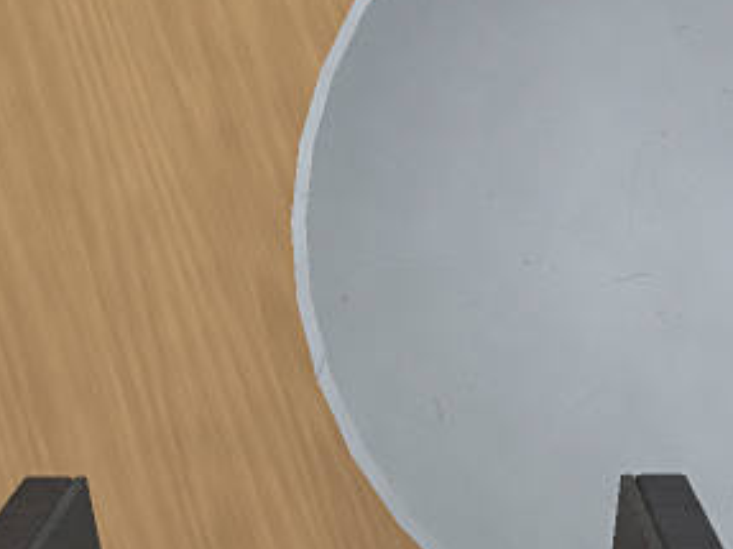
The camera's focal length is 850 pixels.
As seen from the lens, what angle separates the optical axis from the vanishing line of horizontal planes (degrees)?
76°
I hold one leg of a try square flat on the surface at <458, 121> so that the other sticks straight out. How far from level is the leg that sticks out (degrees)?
52°
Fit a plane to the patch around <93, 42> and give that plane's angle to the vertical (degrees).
90°
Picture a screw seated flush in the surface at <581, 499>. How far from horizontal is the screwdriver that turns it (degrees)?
55°
